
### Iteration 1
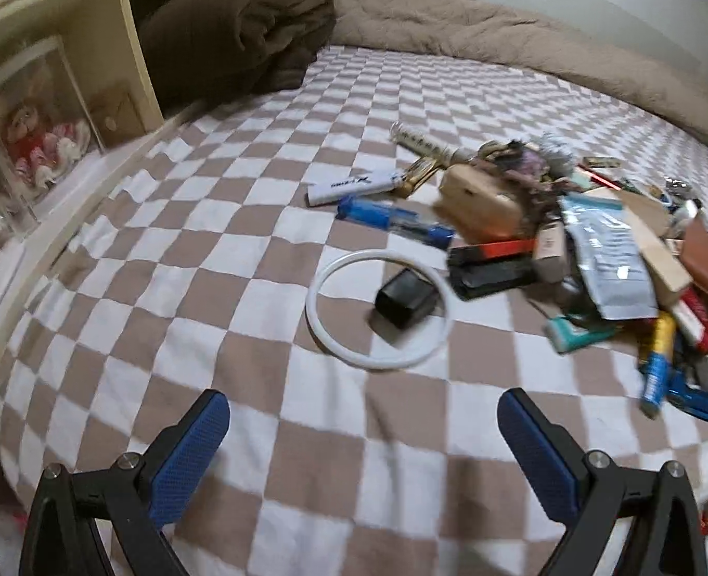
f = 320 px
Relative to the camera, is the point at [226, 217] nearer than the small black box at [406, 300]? no
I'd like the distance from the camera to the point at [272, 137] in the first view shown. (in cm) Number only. 32.8

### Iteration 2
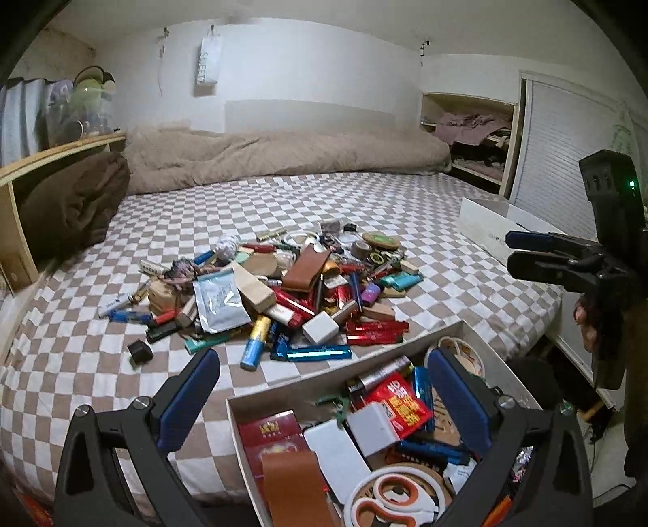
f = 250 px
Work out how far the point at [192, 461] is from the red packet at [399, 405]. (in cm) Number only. 21.3
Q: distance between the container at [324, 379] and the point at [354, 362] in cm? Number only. 3.6
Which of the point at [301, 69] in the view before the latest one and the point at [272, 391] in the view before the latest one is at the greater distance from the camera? point at [301, 69] in the view before the latest one
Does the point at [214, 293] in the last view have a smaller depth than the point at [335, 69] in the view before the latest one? yes
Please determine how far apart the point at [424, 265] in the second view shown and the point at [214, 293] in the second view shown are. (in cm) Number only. 42.7
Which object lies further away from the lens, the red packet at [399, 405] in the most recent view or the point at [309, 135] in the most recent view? point at [309, 135] in the most recent view
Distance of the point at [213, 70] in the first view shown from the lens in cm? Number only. 32.6
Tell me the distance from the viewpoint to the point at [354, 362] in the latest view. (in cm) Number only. 24.0
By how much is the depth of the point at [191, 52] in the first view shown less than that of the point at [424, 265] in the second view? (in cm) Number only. 22.5
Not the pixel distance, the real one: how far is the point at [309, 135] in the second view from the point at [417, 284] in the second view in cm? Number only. 108.3
